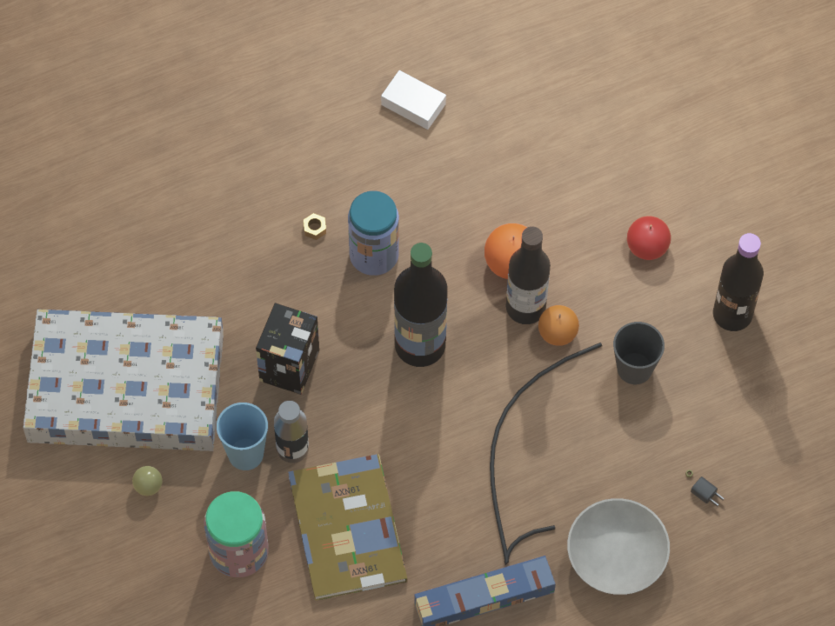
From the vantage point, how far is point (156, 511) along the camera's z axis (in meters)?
4.092

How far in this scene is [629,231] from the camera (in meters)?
4.242

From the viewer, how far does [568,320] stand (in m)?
4.167

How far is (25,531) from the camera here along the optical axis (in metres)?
4.078

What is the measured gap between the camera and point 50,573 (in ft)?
13.290

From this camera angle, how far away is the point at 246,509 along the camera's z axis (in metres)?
3.952

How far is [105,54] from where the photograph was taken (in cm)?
441.9

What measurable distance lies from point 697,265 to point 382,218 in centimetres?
49.3

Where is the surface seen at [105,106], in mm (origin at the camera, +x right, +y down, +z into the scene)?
(-480, -318, 4379)

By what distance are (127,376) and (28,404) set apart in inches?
5.82

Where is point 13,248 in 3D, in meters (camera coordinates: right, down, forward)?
(-0.607, -0.097, 4.274)

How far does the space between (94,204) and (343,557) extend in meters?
0.691

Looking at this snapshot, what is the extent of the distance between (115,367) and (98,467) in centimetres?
14.7

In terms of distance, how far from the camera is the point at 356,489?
409.0 centimetres

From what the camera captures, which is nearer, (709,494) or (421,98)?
(709,494)

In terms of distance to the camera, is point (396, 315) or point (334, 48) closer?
point (396, 315)

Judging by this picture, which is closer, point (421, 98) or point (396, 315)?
point (396, 315)
